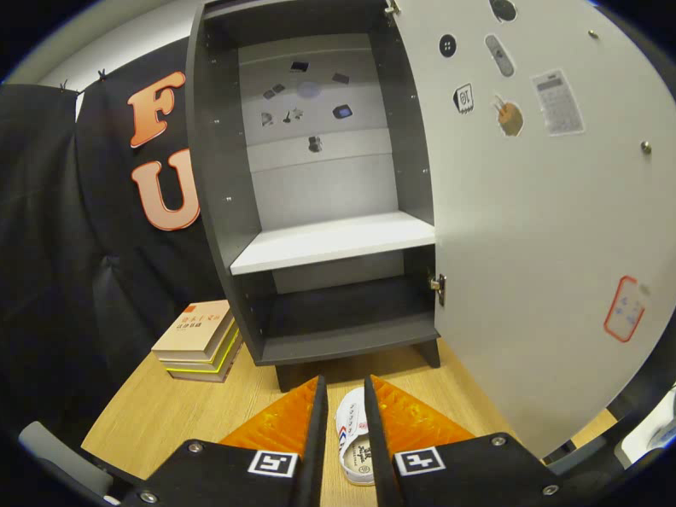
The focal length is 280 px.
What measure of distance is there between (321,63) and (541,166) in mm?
631

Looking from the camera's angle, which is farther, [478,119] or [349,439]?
[349,439]

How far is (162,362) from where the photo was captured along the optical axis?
513mm

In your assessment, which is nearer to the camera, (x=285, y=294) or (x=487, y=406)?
(x=487, y=406)

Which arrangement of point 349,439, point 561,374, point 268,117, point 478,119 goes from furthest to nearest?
point 268,117 > point 349,439 > point 478,119 > point 561,374

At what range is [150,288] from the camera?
0.85 metres

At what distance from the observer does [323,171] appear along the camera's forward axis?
617 millimetres

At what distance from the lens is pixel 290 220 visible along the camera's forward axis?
0.65 m

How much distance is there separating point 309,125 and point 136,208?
0.67 metres

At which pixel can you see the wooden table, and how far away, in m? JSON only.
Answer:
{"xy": [159, 414], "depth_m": 0.414}

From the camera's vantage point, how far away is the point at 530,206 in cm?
18.8

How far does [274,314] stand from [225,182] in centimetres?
33.8

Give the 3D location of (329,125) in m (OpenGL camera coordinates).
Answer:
(-0.021, 0.341, -0.588)

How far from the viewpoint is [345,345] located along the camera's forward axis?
0.46 metres

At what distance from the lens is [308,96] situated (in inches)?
22.23

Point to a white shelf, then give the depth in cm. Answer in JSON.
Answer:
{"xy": [333, 241], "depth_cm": 44.4}

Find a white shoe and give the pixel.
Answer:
[352,440]

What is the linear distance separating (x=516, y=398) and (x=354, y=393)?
0.27 m

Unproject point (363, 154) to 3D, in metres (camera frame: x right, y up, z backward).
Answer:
(0.057, 0.263, -0.610)

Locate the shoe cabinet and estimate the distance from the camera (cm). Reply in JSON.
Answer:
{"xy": [321, 201], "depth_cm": 63.9}

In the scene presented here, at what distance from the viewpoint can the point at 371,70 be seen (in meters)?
0.55
